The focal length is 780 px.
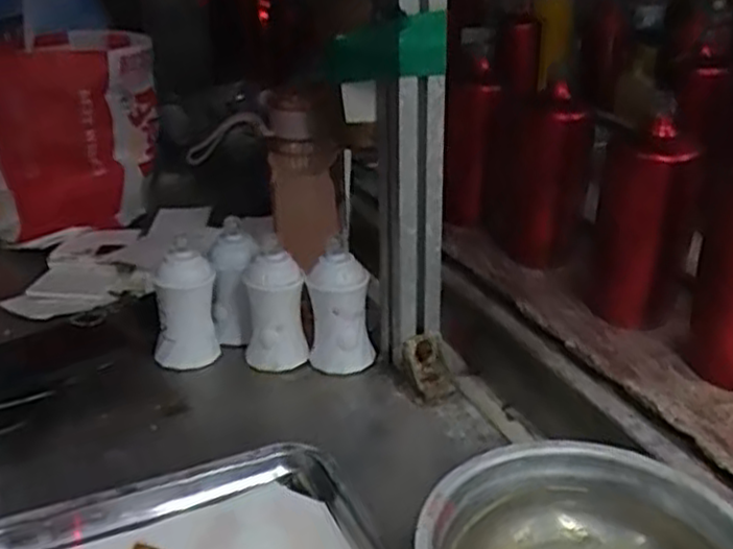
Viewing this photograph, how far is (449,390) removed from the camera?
26.75 inches

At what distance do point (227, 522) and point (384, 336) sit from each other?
0.766 ft

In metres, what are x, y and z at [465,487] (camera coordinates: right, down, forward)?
(0.064, 0.138, 0.507)

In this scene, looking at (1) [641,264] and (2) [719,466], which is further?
(1) [641,264]

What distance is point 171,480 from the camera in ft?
1.811

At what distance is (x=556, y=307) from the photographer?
0.764 meters

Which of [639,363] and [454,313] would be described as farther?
[454,313]

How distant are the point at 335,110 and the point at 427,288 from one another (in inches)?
7.26

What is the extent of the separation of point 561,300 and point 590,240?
2.67 inches

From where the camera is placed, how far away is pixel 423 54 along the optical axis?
59.3 centimetres

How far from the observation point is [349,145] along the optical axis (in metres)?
0.754

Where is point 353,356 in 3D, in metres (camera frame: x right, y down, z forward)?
(-0.012, 0.074, 0.707)

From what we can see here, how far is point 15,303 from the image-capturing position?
2.755ft

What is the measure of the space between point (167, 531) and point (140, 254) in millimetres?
416

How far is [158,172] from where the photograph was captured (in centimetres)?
108.9

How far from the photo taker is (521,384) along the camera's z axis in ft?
2.340

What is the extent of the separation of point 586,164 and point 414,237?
24.7cm

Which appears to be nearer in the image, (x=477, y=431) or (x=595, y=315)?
(x=477, y=431)

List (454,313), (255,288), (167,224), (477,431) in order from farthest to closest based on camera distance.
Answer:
(167,224) → (454,313) → (255,288) → (477,431)

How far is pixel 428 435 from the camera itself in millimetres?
629

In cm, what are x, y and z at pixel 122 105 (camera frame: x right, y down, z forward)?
(-32.1, -22.2, 103.2)

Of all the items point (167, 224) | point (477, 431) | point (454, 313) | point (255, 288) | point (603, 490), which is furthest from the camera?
point (167, 224)

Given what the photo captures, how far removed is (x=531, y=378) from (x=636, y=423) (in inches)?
5.22
